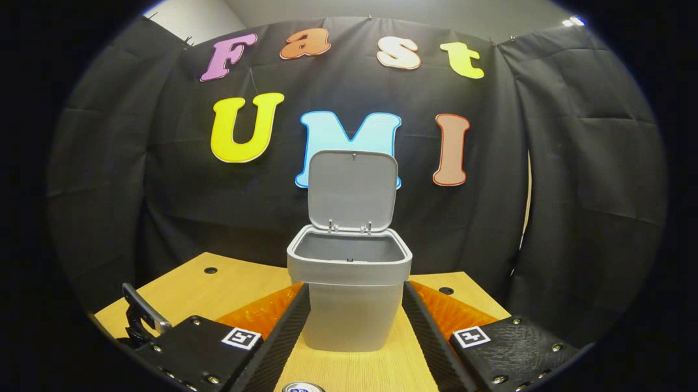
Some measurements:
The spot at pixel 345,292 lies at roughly 28.9 centimetres from the camera.
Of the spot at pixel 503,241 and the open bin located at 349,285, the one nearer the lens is the open bin located at 349,285.
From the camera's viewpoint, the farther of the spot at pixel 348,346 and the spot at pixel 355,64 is the spot at pixel 355,64.
